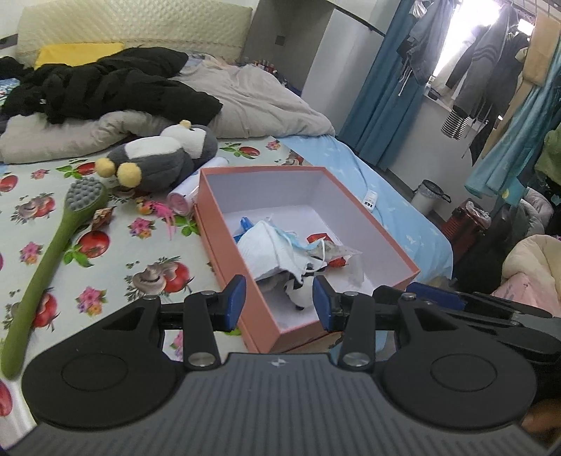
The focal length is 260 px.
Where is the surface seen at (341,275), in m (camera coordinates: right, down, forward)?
(0.128, 0.114, 0.529)

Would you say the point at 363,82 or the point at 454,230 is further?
the point at 363,82

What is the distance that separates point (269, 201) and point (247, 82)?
0.871m

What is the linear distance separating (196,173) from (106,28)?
5.349 ft

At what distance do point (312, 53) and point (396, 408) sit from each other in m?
2.232

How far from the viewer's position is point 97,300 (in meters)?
0.329

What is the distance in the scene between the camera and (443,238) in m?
0.823

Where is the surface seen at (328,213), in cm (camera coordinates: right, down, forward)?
(11.6, -1.8, 63.3)

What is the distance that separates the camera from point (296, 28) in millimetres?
1814

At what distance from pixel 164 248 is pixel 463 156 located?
2.316 m

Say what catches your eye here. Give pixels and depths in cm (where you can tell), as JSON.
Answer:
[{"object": "bed", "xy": [70, 246], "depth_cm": 37.4}, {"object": "grey penguin plush", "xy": [161, 161], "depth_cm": 48.4}, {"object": "orange box", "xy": [261, 313], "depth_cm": 30.4}, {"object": "green brush", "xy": [53, 260]}, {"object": "small panda plush", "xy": [298, 293], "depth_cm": 41.1}, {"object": "rumpled duvet", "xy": [263, 102], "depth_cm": 101.2}]

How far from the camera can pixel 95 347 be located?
0.054m

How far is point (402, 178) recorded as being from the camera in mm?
2391

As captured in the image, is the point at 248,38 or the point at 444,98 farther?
the point at 248,38

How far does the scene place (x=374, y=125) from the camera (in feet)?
7.434

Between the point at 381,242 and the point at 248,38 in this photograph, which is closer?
the point at 381,242

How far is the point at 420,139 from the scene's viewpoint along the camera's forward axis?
6.997 feet

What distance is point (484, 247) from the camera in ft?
4.285
